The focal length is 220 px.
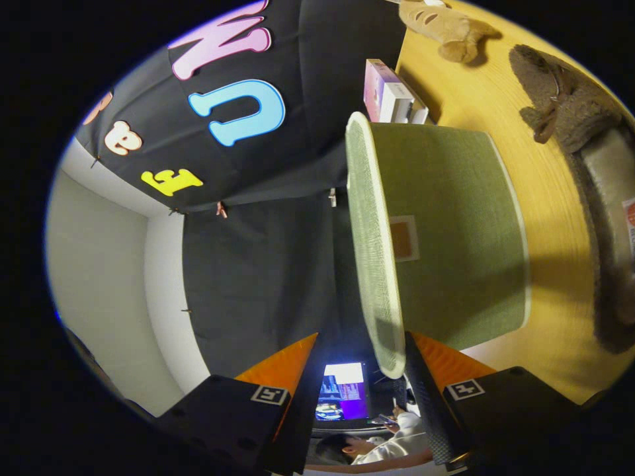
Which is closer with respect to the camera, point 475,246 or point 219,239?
point 475,246

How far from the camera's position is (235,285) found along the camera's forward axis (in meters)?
1.131

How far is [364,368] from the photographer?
85.0 centimetres

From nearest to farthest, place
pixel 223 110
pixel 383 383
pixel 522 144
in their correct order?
1. pixel 522 144
2. pixel 223 110
3. pixel 383 383

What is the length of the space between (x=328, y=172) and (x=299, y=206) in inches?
10.04

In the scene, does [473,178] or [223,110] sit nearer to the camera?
[473,178]

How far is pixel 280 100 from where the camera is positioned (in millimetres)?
560

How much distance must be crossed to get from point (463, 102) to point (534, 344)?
0.429 meters

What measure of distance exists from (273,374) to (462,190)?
209 millimetres

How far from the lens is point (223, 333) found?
108.6 centimetres

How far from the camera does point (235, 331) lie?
107.3cm

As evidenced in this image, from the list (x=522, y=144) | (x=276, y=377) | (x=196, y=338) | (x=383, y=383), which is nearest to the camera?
(x=276, y=377)

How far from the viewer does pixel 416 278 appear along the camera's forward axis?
5.82 inches

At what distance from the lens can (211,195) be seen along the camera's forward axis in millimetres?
1177

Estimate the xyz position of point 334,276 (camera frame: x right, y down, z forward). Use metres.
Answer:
(0.078, 0.211, 1.035)

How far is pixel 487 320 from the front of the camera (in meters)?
0.142

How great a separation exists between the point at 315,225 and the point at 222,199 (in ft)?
2.053

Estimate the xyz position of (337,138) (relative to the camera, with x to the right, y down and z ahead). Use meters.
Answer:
(0.061, -0.477, 0.820)

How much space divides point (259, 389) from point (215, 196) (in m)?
1.323

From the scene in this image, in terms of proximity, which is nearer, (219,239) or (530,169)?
(530,169)

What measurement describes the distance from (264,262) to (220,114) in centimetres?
83.8

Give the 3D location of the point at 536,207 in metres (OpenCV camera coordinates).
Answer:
(0.231, -0.044, 0.142)

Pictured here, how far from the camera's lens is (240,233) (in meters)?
1.198
